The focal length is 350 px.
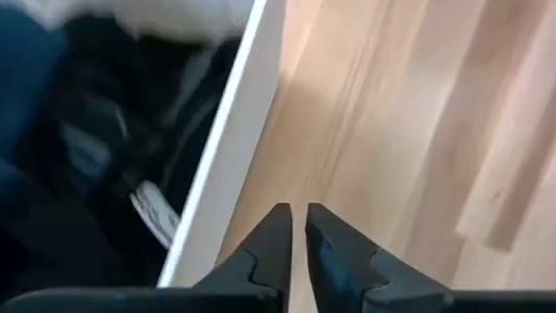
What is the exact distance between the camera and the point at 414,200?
11.56 inches

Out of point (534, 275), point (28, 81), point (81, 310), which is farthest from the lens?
point (534, 275)

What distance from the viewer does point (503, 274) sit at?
277 millimetres

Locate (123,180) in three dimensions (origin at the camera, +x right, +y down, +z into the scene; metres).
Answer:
(-0.076, 0.012, 0.166)

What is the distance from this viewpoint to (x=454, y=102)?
292mm

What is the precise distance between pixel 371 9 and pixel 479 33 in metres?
0.093

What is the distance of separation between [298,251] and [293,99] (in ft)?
0.454

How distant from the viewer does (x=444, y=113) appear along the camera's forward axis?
29.3cm

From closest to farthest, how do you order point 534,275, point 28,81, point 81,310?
point 81,310
point 28,81
point 534,275

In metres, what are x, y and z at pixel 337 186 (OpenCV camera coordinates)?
(0.053, 0.027, 0.307)

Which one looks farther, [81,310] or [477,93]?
[477,93]

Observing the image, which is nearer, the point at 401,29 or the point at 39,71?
the point at 39,71

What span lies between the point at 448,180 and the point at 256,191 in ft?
0.543

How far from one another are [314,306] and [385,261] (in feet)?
0.855

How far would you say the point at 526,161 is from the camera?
0.278 m

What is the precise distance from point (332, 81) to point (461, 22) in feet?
0.388

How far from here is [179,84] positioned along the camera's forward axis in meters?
0.212

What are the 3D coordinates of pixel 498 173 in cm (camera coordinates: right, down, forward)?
(17.9, 1.3, 28.2)

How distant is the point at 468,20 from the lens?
0.294 m

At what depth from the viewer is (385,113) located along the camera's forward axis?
303mm

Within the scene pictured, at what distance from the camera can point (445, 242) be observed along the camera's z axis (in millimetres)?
287

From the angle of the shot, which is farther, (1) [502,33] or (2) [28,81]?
(1) [502,33]

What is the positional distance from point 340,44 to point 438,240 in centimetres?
19.0
